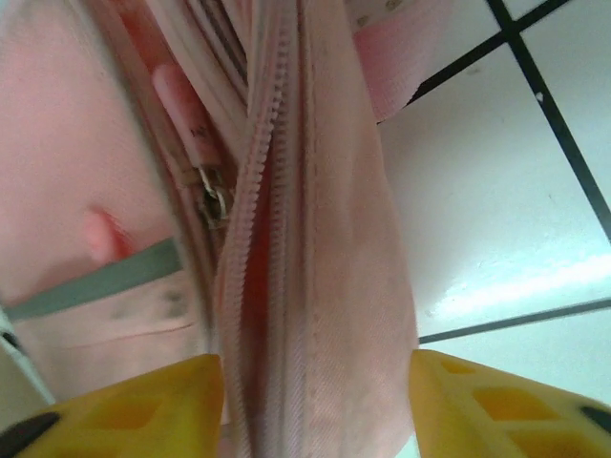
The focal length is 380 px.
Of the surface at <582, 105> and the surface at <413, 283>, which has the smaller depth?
the surface at <582, 105>
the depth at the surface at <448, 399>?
2.6in.
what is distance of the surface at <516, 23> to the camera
It's about 4.4in away.
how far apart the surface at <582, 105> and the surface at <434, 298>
About 3.5in apart.
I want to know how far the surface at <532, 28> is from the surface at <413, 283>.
The distance is about 4.1in.
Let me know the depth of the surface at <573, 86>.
4.4in, roughly.
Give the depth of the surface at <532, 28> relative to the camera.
Its depth is about 4.4in.
